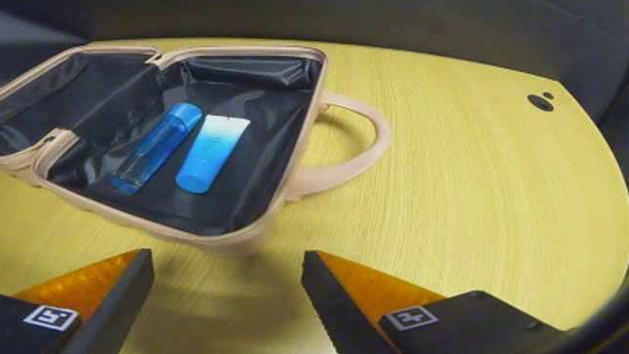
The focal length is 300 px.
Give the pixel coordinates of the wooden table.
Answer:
[472,203]

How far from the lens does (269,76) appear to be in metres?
0.371

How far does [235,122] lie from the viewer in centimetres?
34.1

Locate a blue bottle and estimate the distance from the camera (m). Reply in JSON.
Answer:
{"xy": [156, 147], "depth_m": 0.290}

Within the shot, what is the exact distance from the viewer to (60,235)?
0.728 ft

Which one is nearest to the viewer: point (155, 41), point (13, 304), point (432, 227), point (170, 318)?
point (13, 304)

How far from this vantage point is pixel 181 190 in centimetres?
28.0

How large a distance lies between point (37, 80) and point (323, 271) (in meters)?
0.478

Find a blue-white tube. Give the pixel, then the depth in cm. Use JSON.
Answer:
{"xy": [210, 153], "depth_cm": 28.8}

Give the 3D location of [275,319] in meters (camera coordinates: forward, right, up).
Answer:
(0.202, -0.021, -0.125)

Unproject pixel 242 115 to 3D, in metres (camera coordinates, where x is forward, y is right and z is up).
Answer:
(0.354, -0.089, 0.088)

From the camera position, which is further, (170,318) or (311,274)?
(170,318)

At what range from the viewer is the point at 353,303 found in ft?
0.324

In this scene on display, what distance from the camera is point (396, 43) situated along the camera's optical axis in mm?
489

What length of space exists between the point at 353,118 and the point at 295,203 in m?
0.160

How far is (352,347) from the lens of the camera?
0.087 metres

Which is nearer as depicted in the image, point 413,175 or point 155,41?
point 413,175

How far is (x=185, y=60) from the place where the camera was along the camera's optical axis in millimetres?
361

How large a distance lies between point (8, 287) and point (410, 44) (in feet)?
2.469

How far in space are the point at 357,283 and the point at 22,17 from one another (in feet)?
2.949
